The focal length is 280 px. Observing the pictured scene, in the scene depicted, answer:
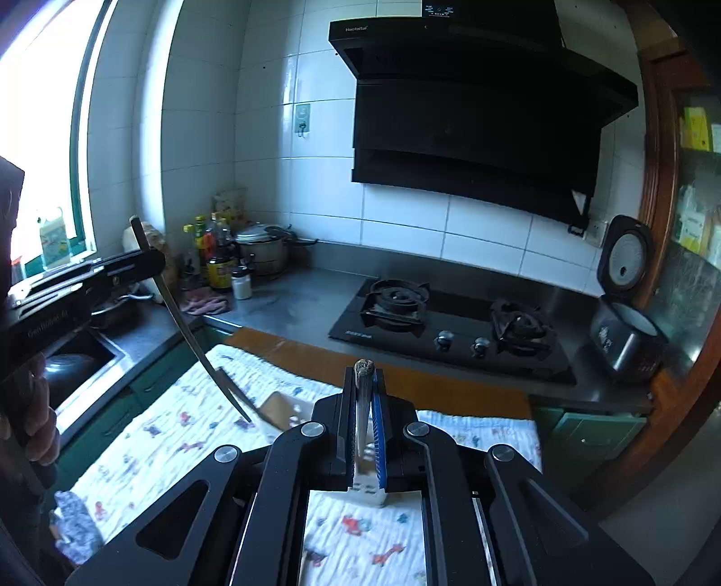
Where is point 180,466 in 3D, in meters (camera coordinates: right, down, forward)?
(-0.311, 0.276, 0.349)

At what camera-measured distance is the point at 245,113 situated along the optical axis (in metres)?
0.97

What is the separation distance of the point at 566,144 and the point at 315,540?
1.19 metres

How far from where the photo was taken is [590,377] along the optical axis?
61.1cm

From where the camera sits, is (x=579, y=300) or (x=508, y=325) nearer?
(x=508, y=325)

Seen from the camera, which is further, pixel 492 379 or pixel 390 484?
pixel 492 379

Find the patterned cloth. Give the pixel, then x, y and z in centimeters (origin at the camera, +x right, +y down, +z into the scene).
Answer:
(149, 446), at (-39.6, 26.2, 36.3)

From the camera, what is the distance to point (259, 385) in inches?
21.98

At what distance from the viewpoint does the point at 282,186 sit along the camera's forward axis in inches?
43.01

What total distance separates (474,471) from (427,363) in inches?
25.11

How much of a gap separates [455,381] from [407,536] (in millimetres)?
386

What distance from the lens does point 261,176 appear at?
1.10 m

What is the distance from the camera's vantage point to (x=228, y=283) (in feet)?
3.03

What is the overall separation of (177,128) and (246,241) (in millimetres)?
566

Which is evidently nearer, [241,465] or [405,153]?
[241,465]

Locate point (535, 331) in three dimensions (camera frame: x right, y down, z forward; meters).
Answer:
(0.551, 0.077, 0.742)

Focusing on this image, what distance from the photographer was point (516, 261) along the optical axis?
941 millimetres

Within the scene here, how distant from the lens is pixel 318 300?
93.4cm
